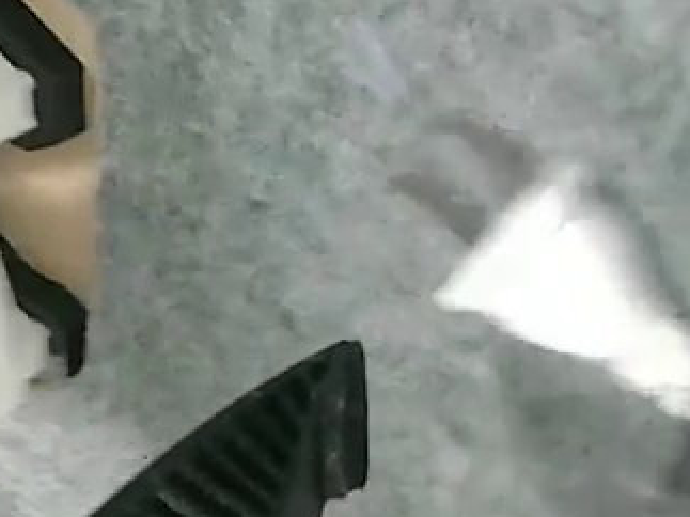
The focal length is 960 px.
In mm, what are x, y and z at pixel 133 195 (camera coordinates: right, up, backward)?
(-37, 11, -174)

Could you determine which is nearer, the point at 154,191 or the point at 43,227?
the point at 154,191

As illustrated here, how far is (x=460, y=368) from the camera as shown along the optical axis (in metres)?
0.154

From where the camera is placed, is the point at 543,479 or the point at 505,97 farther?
the point at 543,479

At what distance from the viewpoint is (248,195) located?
16.0cm

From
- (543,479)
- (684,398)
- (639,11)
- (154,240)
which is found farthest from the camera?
(154,240)

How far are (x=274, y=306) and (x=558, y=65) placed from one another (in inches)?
2.79

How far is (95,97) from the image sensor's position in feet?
0.552

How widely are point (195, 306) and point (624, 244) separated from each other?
8.4cm

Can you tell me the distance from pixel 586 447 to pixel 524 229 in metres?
0.038

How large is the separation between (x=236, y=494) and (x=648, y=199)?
0.208 ft

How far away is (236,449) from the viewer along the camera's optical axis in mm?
112

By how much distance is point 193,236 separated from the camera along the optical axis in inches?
6.75

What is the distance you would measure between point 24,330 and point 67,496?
0.061 metres

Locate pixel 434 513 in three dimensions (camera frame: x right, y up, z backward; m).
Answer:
(0.016, -0.046, -0.173)

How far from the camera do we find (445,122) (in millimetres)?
134

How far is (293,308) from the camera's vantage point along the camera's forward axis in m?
0.167

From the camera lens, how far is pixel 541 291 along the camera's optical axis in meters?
0.139

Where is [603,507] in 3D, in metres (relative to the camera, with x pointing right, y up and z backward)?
(0.041, -0.040, -0.152)

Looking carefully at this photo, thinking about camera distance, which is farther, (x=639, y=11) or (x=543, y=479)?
(x=543, y=479)

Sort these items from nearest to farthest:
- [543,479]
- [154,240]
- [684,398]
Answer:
[684,398] < [543,479] < [154,240]

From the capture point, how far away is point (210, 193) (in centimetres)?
16.4

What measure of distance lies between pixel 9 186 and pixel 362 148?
8.2 cm
